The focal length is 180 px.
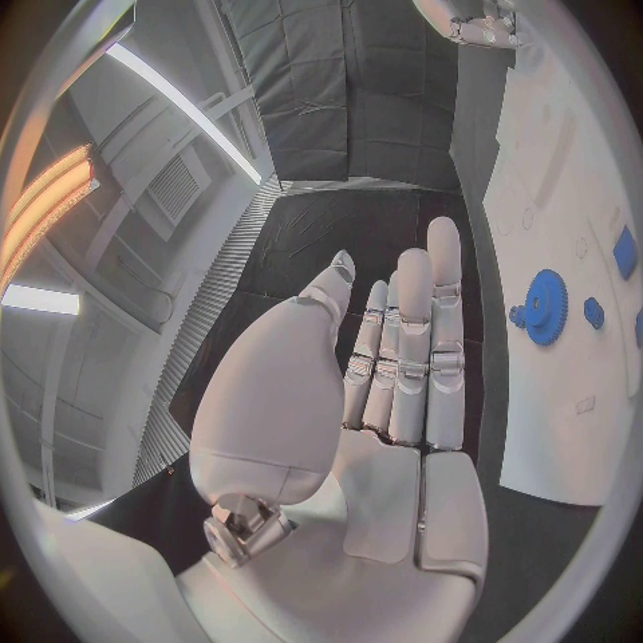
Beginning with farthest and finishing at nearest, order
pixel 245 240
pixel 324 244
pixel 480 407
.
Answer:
1. pixel 245 240
2. pixel 324 244
3. pixel 480 407

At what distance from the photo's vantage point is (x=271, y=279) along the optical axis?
982 mm

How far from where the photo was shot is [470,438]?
49.7 cm

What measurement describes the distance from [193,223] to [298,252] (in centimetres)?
132.0

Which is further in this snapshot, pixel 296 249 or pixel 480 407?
pixel 296 249

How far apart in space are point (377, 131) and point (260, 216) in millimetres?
996

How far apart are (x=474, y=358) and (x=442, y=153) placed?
950 millimetres

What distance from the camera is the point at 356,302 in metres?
0.798

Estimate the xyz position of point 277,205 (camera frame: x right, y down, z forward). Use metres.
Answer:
(-0.379, -0.756, 1.325)

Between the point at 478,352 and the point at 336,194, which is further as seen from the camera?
the point at 336,194

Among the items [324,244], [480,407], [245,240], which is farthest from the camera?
[245,240]

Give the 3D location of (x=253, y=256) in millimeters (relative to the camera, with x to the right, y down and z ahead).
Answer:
(-469, -349, 1116)

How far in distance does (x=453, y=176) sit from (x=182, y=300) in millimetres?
2022

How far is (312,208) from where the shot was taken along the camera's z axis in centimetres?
117.0

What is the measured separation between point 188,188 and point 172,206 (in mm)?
228

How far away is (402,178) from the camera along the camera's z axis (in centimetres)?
103.1

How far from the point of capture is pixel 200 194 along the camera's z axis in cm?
145.5

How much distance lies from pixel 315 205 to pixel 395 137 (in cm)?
64.7

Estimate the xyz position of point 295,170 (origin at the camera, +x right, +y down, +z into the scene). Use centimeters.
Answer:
(-23.0, -94.3, 121.6)

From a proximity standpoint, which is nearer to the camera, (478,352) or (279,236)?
(478,352)

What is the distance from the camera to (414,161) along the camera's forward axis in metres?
0.901

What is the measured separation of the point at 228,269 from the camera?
114.0 cm

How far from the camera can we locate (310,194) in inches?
49.61
